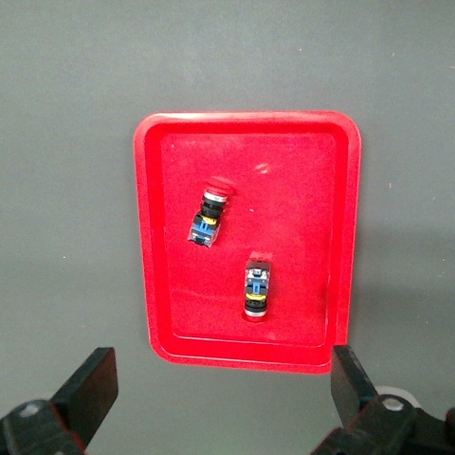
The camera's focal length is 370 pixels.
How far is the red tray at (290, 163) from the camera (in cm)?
47.7
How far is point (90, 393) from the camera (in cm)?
12.6
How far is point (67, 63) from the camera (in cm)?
44.8
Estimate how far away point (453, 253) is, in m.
0.448
